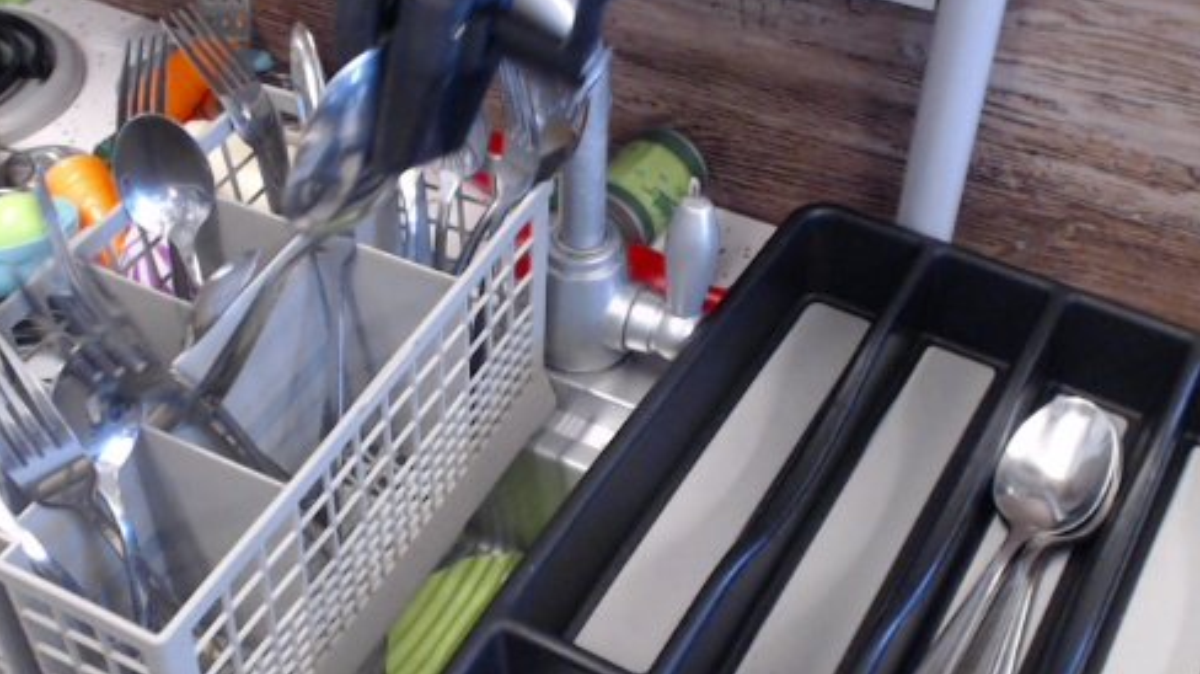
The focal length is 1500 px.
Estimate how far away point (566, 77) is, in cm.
34.8
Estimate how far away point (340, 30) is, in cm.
36.6
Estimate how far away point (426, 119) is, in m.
0.364
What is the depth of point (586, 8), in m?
0.341
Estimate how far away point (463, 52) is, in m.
0.357
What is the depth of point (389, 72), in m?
0.380
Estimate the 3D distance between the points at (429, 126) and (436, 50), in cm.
2.0
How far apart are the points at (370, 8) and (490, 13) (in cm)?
3.1
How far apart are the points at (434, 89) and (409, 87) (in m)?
0.007
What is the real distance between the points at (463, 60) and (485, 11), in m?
0.013
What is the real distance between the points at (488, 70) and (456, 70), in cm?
2.0
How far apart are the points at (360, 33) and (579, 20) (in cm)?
5.7
